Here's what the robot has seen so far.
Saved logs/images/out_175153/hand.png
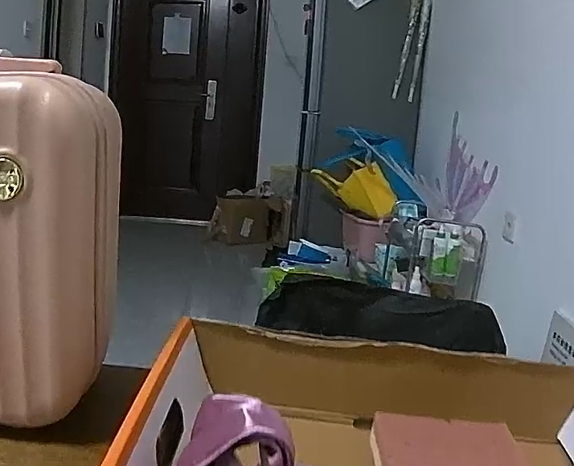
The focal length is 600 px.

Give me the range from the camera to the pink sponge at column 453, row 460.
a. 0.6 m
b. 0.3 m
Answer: b. 0.3 m
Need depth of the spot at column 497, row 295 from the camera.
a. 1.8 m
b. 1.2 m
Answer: a. 1.8 m
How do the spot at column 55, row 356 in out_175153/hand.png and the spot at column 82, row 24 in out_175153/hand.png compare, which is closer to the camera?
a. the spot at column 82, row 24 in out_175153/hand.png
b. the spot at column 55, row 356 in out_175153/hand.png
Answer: b. the spot at column 55, row 356 in out_175153/hand.png
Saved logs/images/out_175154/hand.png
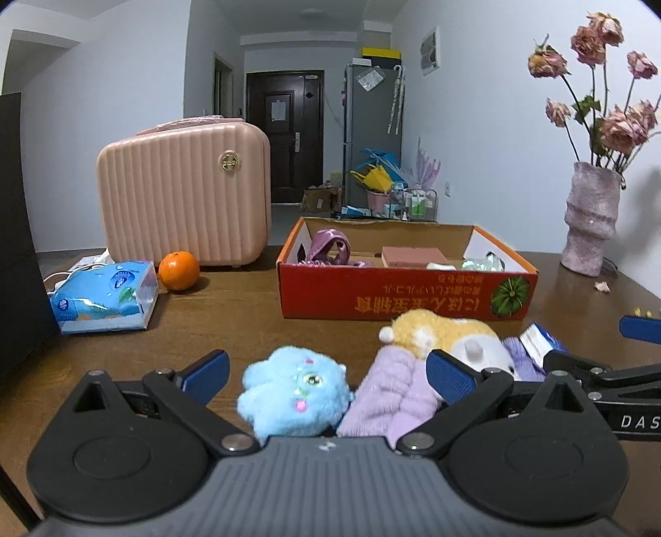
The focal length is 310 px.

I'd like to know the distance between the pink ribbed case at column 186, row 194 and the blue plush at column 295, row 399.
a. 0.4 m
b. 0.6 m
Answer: a. 0.4 m
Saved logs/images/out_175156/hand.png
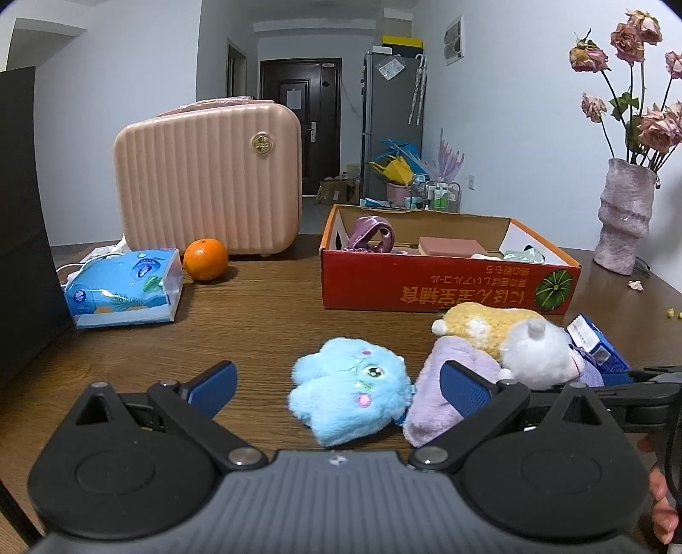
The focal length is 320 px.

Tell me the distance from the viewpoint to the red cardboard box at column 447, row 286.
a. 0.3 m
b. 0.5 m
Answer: a. 0.3 m
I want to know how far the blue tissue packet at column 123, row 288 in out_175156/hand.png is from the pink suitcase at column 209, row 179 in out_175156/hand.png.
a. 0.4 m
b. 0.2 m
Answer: b. 0.2 m
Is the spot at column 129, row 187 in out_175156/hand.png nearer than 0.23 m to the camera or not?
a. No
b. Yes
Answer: a. No
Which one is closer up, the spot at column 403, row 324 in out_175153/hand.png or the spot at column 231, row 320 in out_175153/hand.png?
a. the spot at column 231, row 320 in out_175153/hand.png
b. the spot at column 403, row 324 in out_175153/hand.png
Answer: b. the spot at column 403, row 324 in out_175153/hand.png
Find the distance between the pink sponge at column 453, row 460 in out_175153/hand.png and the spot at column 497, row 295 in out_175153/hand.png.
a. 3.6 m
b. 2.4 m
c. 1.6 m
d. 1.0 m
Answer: c. 1.6 m
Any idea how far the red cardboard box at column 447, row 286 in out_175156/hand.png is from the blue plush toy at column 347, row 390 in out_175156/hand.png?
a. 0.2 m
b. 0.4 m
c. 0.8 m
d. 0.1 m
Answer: a. 0.2 m
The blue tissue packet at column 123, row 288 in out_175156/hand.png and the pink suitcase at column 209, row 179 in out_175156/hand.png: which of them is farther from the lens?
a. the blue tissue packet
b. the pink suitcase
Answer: b. the pink suitcase
